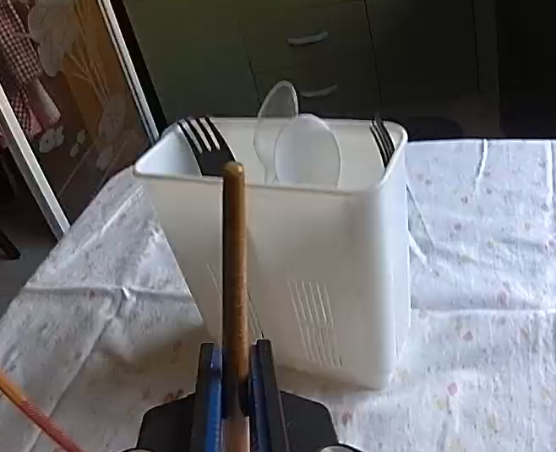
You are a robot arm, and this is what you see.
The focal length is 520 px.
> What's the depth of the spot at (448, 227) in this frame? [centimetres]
42.5 centimetres
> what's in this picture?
a gripper holds a wooden stick upright in front of a white plastic container with black forks and clear spoons in it, on a table with a floral cloth.
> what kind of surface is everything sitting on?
a table with a white floral tablecloth
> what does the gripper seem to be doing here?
it looks like it's putting a wooden stick into the utensil container or taking it out.
